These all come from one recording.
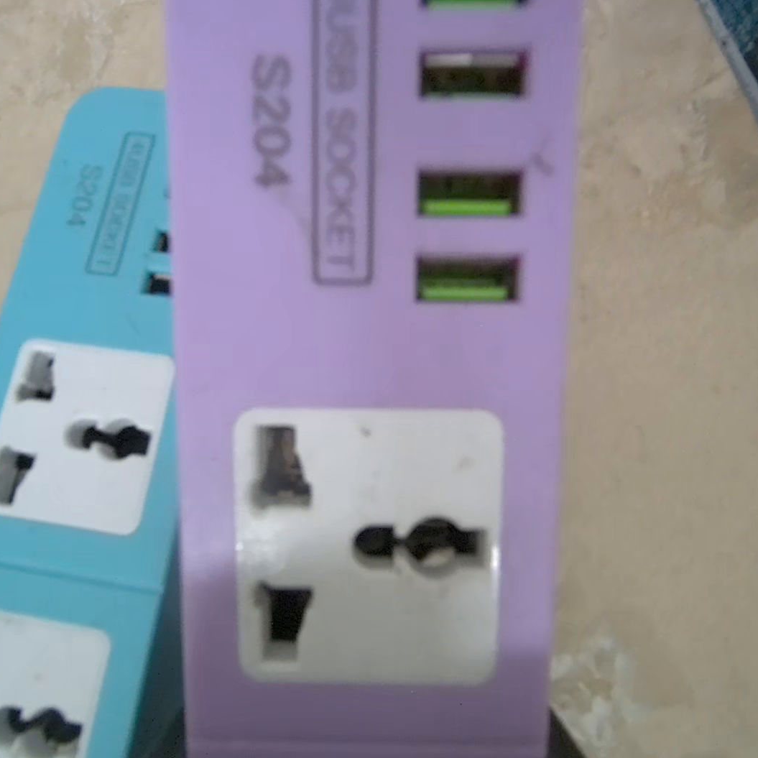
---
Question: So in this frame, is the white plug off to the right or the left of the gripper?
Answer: Left.

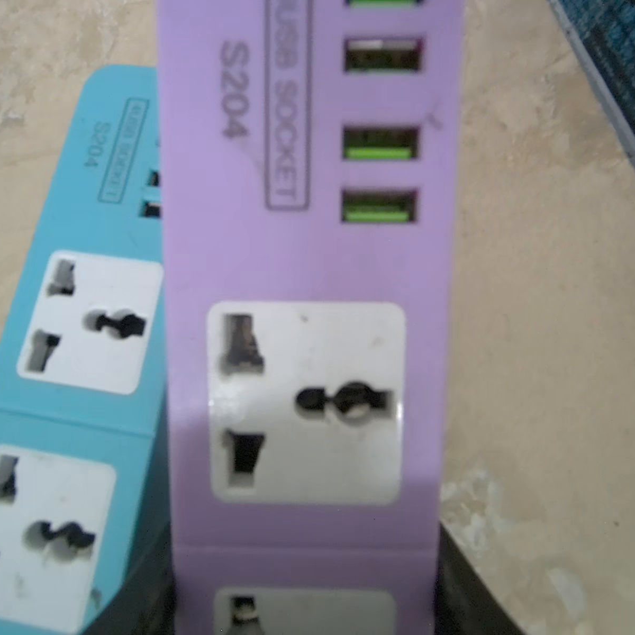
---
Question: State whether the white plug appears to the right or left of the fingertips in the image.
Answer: Left.

